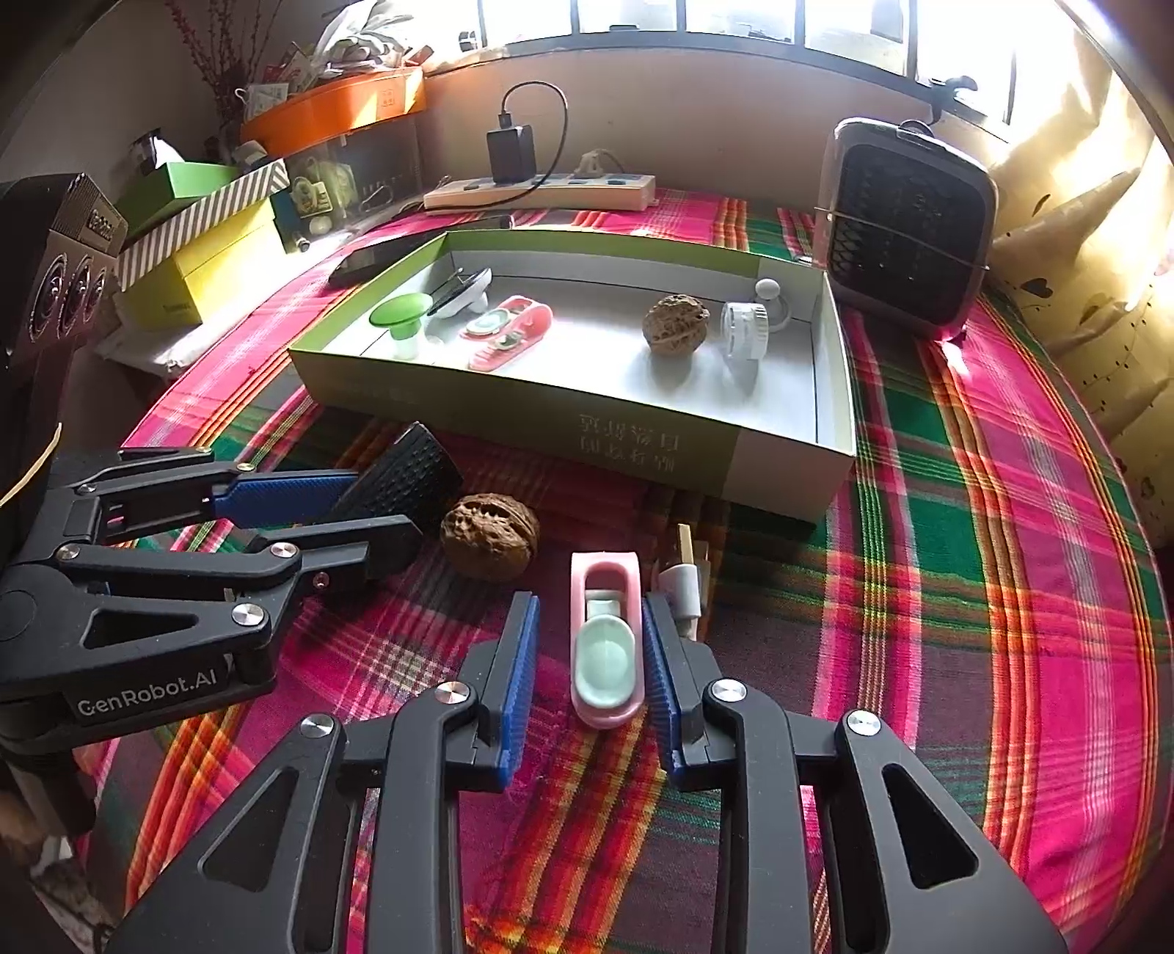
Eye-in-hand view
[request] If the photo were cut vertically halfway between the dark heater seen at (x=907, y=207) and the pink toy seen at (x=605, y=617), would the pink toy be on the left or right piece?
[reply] left
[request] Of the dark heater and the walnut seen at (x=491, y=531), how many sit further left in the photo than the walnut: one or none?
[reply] none
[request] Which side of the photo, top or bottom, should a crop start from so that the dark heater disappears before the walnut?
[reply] top
